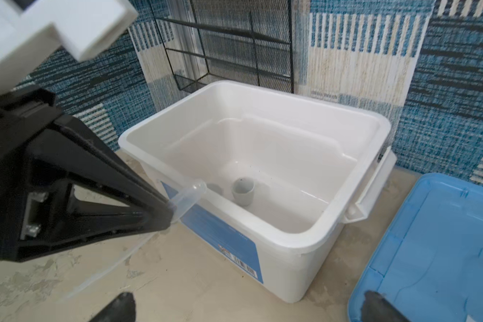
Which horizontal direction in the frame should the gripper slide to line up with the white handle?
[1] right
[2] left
[1]
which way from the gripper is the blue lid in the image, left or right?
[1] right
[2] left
[1]
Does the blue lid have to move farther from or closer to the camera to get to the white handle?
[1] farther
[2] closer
[2]
